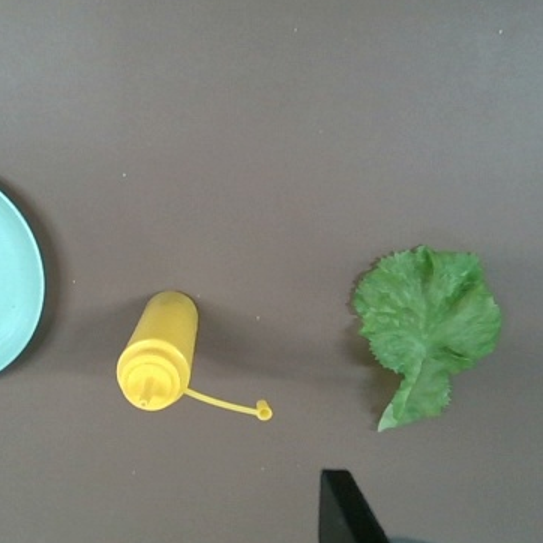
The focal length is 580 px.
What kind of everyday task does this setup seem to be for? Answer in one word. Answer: Cooking
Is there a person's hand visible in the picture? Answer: No, there is no hand in view.
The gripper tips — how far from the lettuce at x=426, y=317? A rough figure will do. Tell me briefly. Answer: The lettuce at x=426, y=317 is 39 cm away.
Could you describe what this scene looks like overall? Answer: A yellow squeeze bottle with an attached cap strap lies on a plain grey-brown surface, with a green lettuce leaf to its right. Part of a light turquoise round dish shows at the left edge. A black piece, probably part of the gripper, pokes in from the bottom.
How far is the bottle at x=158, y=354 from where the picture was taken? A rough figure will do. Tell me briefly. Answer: Roughly 37 cm.
